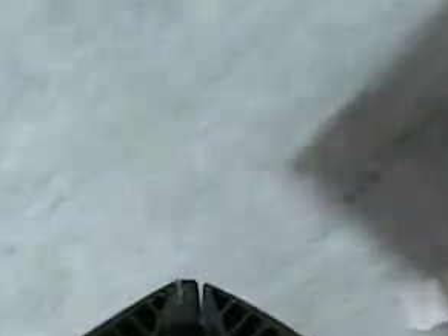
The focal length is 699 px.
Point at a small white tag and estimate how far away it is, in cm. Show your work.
Location: (425, 308)
Endpoints: (405, 315), (446, 295)
Apparent span = sqrt((446 - 405)**2 + (315 - 295)**2) = 46 px
Physical span ~ 1.5 cm
Distance = focal length * physical span / apparent span = 699 * 1.5 / 46 = 22.8 cm
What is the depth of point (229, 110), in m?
0.215
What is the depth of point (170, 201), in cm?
22.9
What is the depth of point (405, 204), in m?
0.223
